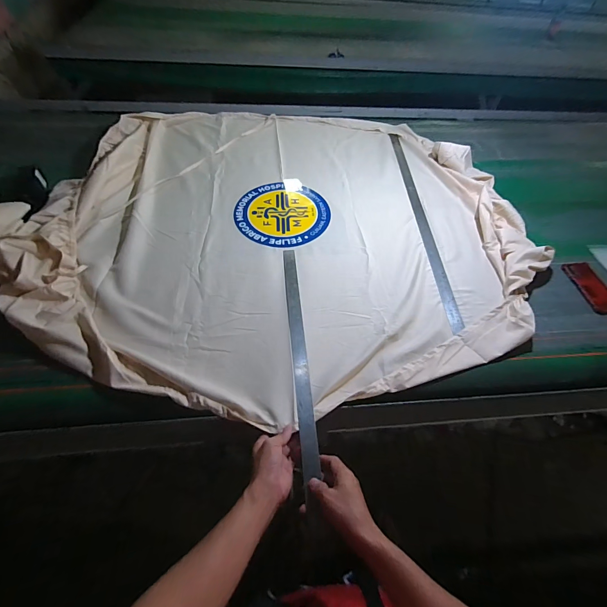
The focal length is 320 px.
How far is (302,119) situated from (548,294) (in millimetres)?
1102

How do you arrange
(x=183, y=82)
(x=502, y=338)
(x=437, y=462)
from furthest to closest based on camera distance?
(x=183, y=82) > (x=437, y=462) > (x=502, y=338)

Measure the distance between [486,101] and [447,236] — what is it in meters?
1.675

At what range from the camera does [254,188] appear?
1.033 m

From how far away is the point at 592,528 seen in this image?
145.8 centimetres

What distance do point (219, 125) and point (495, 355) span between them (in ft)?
4.102

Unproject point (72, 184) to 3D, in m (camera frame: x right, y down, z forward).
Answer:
(-0.690, -0.359, 0.966)

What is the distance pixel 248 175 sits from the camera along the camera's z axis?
1.072 metres

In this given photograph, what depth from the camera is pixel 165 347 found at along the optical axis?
0.726 m

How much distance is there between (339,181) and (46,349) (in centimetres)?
91.2

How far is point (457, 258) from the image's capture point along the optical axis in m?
0.882

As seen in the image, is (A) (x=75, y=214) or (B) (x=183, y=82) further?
(B) (x=183, y=82)

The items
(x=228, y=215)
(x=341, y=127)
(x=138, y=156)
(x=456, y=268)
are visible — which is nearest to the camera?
(x=456, y=268)

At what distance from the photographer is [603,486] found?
144.6cm

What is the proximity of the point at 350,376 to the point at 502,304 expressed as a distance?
0.438m

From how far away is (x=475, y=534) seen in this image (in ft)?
4.429

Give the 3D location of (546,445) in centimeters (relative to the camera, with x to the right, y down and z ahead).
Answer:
(120.7, 70.1, 157.4)

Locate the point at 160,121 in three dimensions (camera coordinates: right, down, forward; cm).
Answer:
(-55.6, -71.3, 122.7)

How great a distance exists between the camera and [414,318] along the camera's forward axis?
752 millimetres

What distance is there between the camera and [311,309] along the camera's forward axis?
776 mm

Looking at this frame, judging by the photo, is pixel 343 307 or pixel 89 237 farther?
pixel 89 237

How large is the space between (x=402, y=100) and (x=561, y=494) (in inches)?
96.91

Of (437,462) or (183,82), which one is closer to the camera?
(437,462)
